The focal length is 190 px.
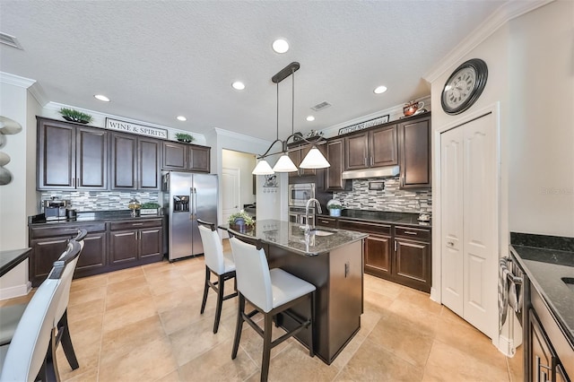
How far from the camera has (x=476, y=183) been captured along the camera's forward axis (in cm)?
184

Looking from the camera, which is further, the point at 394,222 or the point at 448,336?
the point at 394,222

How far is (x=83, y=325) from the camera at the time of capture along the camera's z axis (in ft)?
6.31

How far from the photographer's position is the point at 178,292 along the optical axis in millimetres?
2566

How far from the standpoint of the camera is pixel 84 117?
3225 mm

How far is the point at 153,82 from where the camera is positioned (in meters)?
2.52

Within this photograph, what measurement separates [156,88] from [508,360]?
4.58 metres

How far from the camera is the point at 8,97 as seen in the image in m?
2.40

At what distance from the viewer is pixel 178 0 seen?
4.76 ft

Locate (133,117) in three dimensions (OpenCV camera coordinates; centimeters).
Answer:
(-294, -140, 373)

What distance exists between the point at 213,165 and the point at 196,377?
377 cm

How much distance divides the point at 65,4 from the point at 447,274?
13.9 feet

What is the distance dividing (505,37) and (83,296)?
17.0 feet

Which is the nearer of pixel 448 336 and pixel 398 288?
pixel 448 336

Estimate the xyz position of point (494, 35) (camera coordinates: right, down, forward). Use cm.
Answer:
(179, -135, 168)

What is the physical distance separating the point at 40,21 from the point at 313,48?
2339 mm

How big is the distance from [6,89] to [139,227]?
2327 mm

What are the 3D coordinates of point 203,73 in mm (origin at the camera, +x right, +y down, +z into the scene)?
(-1009, -1409, 2346)

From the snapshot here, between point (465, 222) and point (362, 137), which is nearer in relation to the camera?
point (465, 222)

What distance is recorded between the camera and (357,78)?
2.46 metres

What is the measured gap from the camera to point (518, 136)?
155cm
